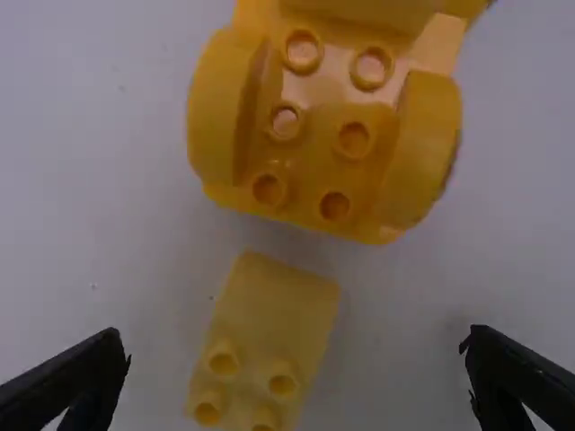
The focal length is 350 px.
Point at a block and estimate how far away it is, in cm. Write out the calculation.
Position in the image: (276, 310)
Opposite edges: (207, 332), (318, 369)
Size in the image = sqrt((318 - 207)^2 + (369 - 332)^2) = 117 px
True size ≈ 3.4 cm
Depth = focal length * true size / size in the image = 350 * 3.4 / 117 = 10.2 cm
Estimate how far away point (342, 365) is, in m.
0.114
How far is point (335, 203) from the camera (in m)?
0.083
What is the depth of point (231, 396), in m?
0.098
